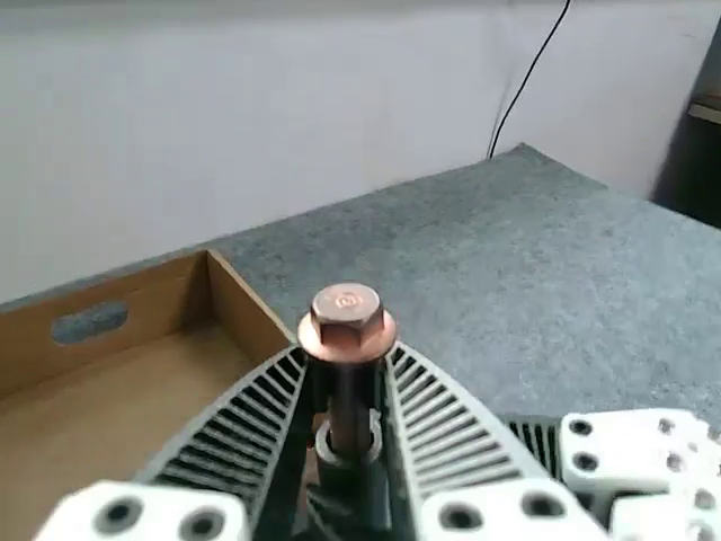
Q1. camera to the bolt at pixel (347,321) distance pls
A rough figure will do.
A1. about 108 millimeters

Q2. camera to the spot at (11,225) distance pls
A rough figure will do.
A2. about 402 millimeters

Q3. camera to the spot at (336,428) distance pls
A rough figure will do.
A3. about 122 millimeters

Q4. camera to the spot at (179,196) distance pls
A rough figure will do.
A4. about 478 millimeters

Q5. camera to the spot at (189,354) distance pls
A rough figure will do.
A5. about 386 millimeters

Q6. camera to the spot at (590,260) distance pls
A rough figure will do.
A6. about 512 millimeters

